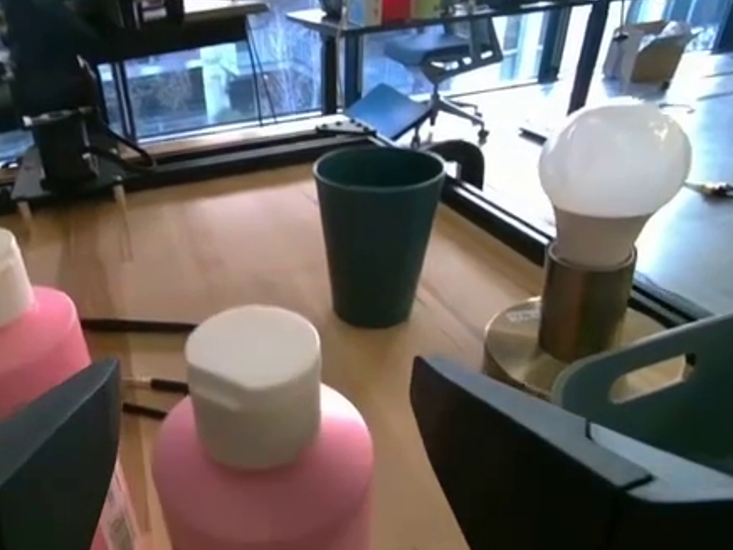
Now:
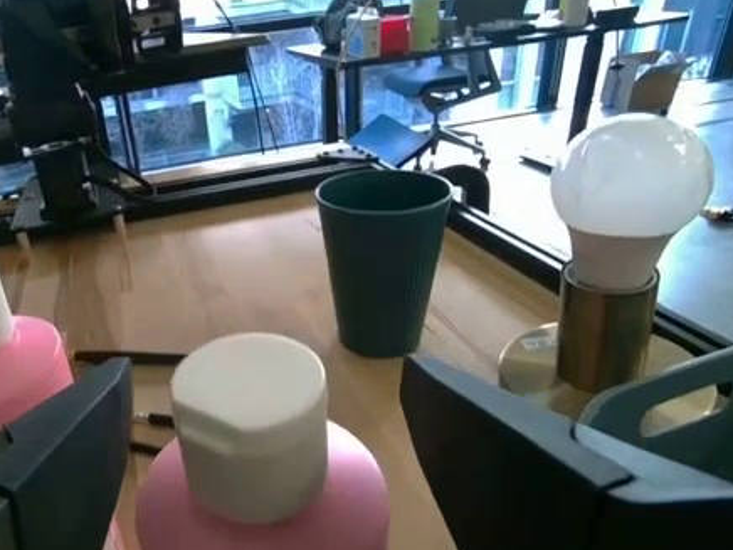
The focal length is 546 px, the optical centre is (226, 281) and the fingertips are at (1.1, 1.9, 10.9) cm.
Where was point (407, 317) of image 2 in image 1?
[399, 290]
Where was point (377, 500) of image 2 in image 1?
[362, 450]
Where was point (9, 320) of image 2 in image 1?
[28, 291]
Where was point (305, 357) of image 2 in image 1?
[303, 328]
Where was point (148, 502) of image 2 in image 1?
[162, 452]
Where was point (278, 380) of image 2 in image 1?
[279, 348]
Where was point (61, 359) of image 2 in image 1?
[76, 327]
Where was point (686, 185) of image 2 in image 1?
[664, 170]
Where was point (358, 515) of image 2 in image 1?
[345, 462]
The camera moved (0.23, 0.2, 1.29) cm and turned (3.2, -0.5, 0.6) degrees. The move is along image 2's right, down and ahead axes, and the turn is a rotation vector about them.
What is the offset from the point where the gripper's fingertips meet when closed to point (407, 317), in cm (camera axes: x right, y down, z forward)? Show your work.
Match in image 1: (399, 290)
Lens distortion: small
Without the rotation = (399, 290) rotated by (-3.2, 0.5, -0.6) degrees = (405, 319)
Shift in x = 405 - 407 = -2 px, too small to triangulate
Estimated depth ≈ 34.1 cm
Right of the camera = (x - centre x) * depth / focal length = (407 - 226) * 34.1 / 546 = 11.3 cm
Down from the camera = (y - centre y) * depth / focal length = (317 - 281) * 34.1 / 546 = 2.2 cm
Offset = (right, down, depth) - fingertips = (11.3, 2.2, 34.1) - (1.1, 1.9, 10.9) = (10.2, 0.3, 23.2) cm
Is that point where the fingertips would close? no
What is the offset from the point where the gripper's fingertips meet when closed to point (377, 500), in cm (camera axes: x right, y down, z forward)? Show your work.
Match in image 1: (362, 450)
Lens distortion: small
Without the rotation = (362, 450) rotated by (-3.2, 0.5, -0.6) degrees = (372, 483)
Shift in y = 483 - 500 = -17 px
Pixels from centre = 483 - 281 = 202 px
Depth = (focal length * move down - pixels from centre * move ahead) / shift = (546 * 0.2 - 202 * 1.29) / (-17) = (109.2 - 260.58) / (-17) = -151.38 / (-17) = 8.9 cm
Right of the camera = (x - centre x) * depth / focal length = (377 - 226) * 8.9 / 546 = 2.5 cm
Down from the camera = (y - centre y) * depth / focal length = (500 - 281) * 8.9 / 546 = 3.6 cm
Offset = (right, down, depth) - fingertips = (2.5, 3.6, 8.9) - (1.1, 1.9, 10.9) = (1.4, 1.7, -2.0) cm
Is that point where the fingertips would close? yes
